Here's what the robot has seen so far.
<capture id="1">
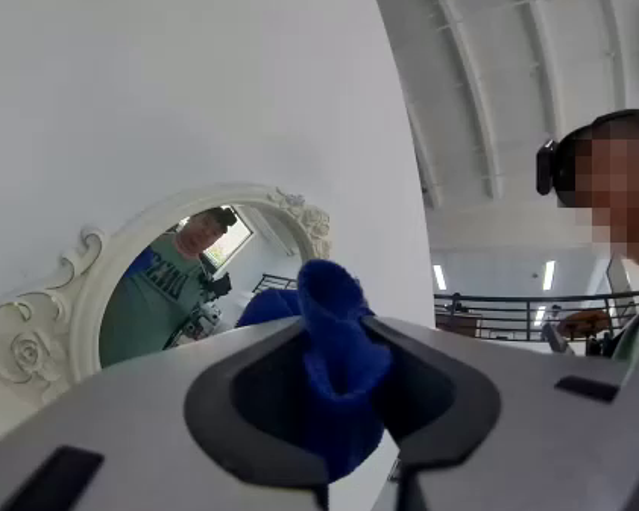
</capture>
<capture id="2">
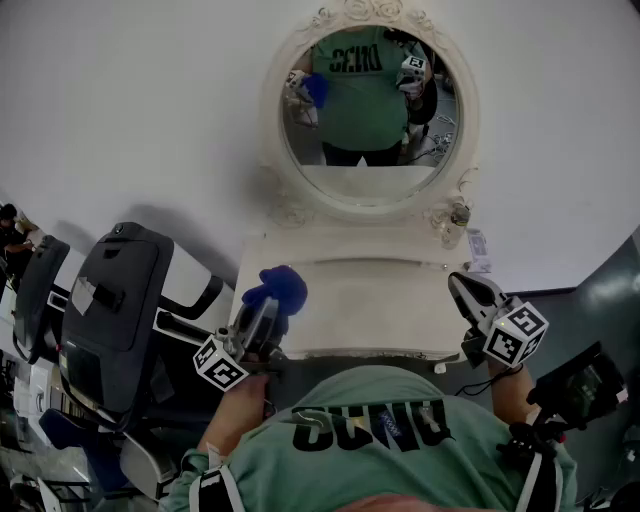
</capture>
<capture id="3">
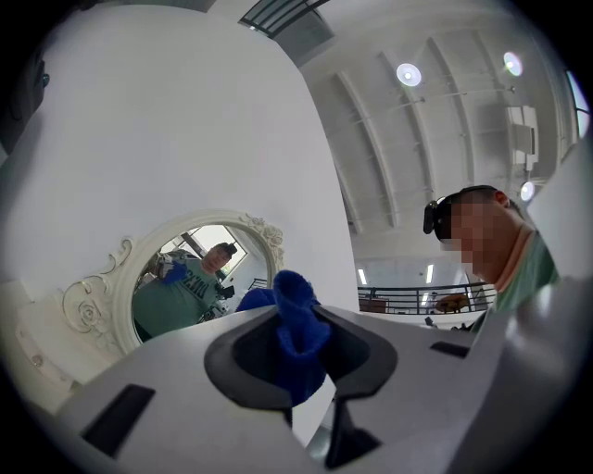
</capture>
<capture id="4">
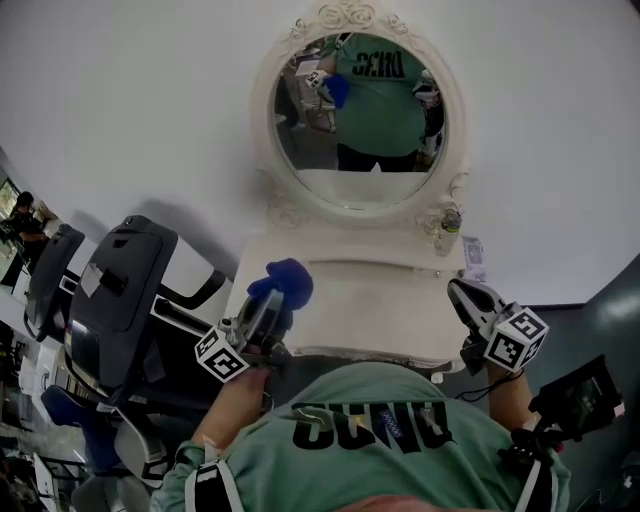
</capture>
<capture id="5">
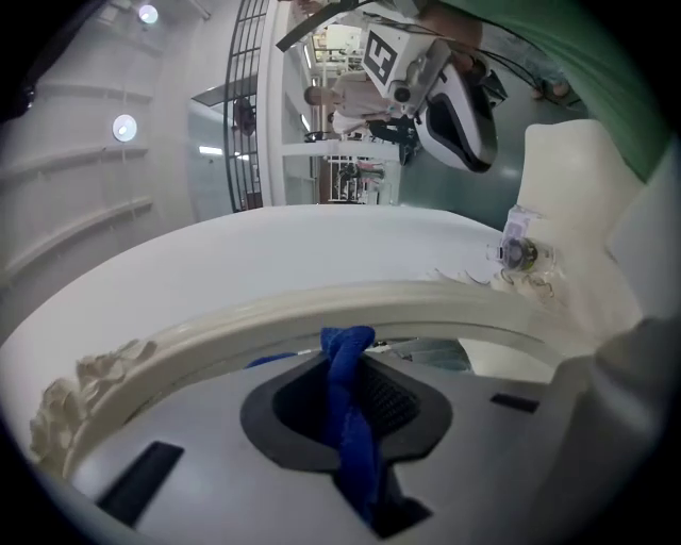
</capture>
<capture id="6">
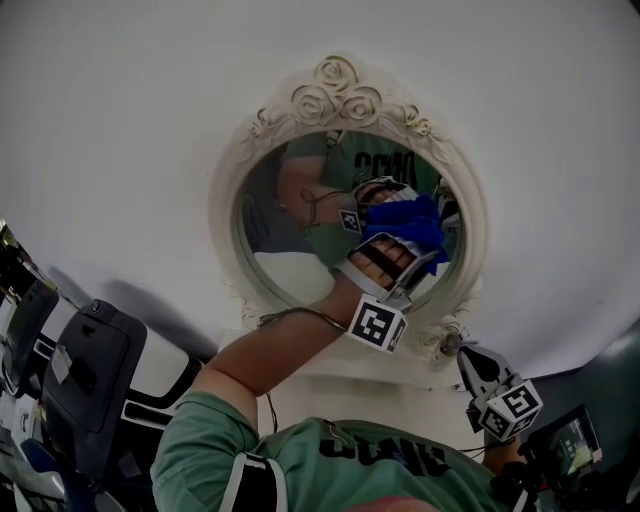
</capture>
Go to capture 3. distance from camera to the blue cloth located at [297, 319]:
0.087 metres.
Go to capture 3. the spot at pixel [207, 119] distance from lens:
0.437 metres.
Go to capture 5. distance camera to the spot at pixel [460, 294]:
0.177 metres.
